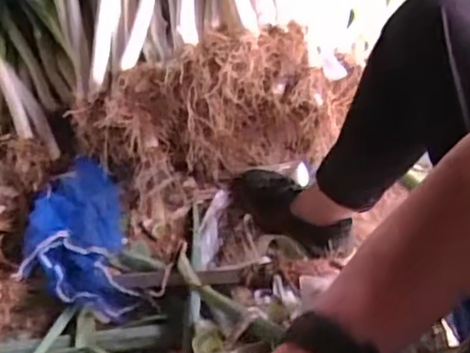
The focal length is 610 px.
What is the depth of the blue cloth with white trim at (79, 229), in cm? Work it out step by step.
Edges: (80, 157), (81, 307)
Actual size ≈ 22.8 cm
Apparent size = sqrt((81 - 80)^2 + (307 - 157)^2) = 150 px
Distance = focal length * actual size / apparent size = 610 * 22.8 / 150 = 92.7 cm
